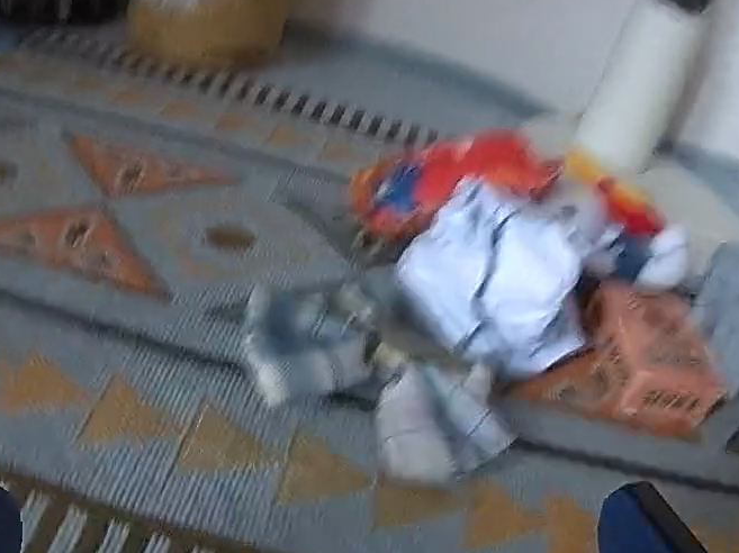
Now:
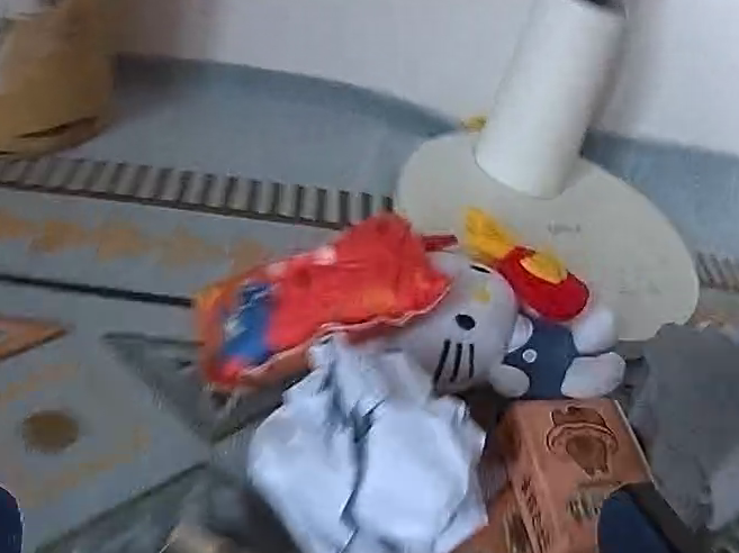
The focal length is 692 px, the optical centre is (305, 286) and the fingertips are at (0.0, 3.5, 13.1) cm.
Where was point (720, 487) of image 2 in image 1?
out of view
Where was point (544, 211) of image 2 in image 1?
[631, 179]
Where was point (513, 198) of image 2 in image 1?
[607, 161]
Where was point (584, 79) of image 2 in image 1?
[669, 77]
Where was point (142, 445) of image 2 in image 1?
[303, 260]
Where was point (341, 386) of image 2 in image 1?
[482, 200]
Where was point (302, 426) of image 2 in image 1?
[449, 229]
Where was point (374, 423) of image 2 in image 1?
[506, 229]
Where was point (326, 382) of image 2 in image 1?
[471, 198]
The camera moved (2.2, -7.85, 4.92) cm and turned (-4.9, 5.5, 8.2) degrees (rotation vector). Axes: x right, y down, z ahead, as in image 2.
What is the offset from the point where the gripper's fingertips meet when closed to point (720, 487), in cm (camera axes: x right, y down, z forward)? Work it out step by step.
In image 1: out of view, so can't triangulate
Depth by eye ~ 18.6 cm
Right of the camera ~ 13.3 cm
Down from the camera ~ 6.4 cm
Offset = (right, down, depth) - fingertips = (13.3, 6.4, 18.6) - (0.0, 3.5, 13.1) = (13.3, 2.9, 5.5) cm
Between the fingers? no
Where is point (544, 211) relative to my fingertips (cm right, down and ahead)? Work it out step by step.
In image 1: (631, 179)
Lens distortion: too large to triangulate
Depth by eye ~ 31.7 cm
Right of the camera ~ 11.5 cm
Down from the camera ~ -3.6 cm
Offset = (right, down, depth) - fingertips = (11.5, -3.6, 31.7) - (0.0, 3.5, 13.1) = (11.5, -7.1, 18.6) cm
Between the fingers? no
